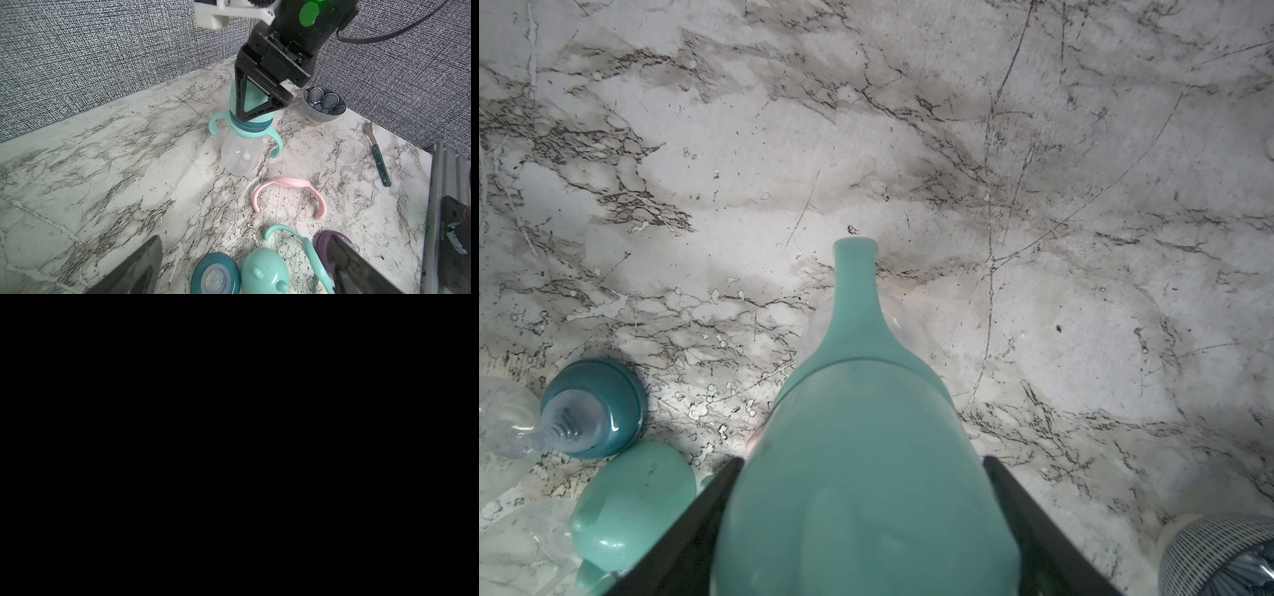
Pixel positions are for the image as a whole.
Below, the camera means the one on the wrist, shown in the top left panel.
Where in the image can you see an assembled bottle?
[239, 155]

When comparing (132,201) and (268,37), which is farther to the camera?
(132,201)

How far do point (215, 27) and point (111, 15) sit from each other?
34.7cm

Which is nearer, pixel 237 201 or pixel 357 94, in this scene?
pixel 237 201

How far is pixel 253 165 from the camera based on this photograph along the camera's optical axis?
0.32m

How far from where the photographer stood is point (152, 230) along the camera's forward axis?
253 millimetres

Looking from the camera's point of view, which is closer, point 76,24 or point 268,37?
point 268,37

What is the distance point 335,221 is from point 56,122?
59.1 cm

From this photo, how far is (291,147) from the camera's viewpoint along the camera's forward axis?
1.289ft

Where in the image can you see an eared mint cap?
[265,272]

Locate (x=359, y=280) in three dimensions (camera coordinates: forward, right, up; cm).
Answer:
(7.1, 5.2, -5.4)

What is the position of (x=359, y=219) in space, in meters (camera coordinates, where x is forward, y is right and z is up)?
(0.312, 0.225, -0.124)

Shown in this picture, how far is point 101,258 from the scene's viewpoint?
0.738 ft

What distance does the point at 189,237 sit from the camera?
255 mm

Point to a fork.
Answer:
(379, 157)

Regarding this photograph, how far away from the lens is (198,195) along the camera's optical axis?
295 millimetres

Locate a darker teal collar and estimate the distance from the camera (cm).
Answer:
[252,126], 23.4 cm

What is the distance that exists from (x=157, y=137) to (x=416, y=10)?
2.211ft

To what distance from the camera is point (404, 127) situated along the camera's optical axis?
51.9cm

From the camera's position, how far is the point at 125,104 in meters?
0.40

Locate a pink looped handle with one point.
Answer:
(290,182)

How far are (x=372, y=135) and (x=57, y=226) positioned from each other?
0.67 meters

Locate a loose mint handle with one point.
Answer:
(305, 244)
